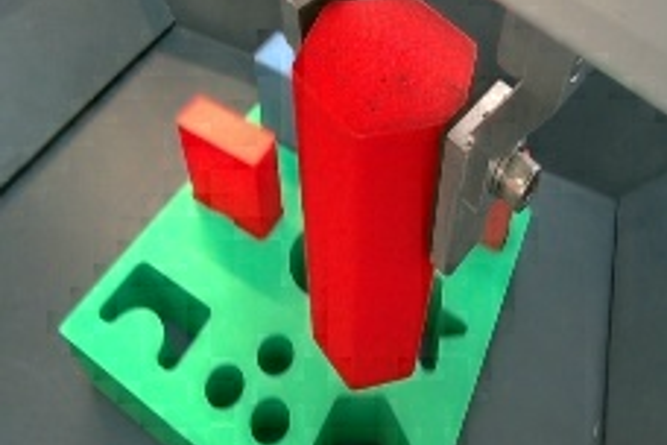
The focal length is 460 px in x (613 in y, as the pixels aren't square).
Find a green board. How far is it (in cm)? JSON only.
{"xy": [176, 308], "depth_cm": 31.3}
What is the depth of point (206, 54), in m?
0.50
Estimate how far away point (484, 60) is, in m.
0.42
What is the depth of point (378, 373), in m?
0.19
